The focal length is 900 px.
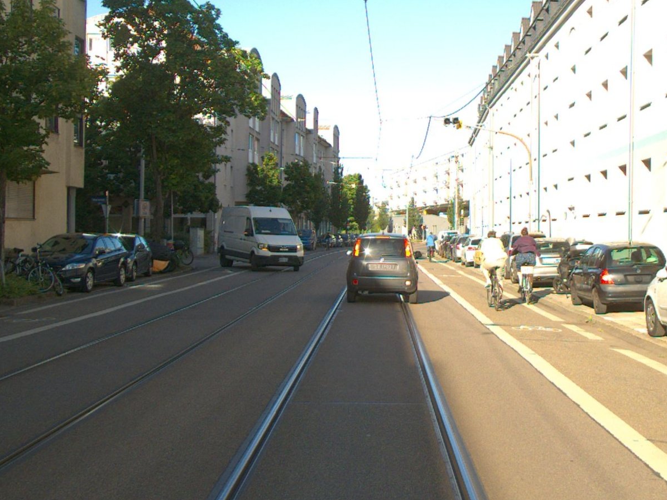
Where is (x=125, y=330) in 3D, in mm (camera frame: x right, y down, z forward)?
(-3226, 1197, 14305)

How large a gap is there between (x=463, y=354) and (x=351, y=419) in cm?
445

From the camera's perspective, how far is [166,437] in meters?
6.86

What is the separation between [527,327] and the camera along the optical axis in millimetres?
15863

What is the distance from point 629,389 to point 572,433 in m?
2.57

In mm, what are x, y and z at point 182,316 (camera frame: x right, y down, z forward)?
(-2740, 1163, 16703)

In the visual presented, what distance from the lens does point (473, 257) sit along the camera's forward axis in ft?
147

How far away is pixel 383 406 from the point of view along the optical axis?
318 inches

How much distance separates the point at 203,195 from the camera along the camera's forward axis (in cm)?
5565

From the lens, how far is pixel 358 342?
12724 mm

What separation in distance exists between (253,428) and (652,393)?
14.3 ft

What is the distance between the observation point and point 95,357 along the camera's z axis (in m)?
11.2

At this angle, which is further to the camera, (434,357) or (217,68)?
(217,68)

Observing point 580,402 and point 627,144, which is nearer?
point 580,402

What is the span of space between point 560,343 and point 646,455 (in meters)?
7.24

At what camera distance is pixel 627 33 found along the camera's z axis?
29036 mm

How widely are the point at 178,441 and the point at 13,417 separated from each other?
5.89 feet

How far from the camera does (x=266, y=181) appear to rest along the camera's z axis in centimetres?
6975

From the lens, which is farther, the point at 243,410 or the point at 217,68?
the point at 217,68

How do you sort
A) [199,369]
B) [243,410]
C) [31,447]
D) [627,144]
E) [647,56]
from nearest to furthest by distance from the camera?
[31,447]
[243,410]
[199,369]
[647,56]
[627,144]

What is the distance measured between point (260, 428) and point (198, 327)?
7933 mm

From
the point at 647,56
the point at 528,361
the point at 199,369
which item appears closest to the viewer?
the point at 199,369

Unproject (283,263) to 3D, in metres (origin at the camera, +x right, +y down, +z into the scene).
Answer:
(-2.00, 0.49, 36.43)
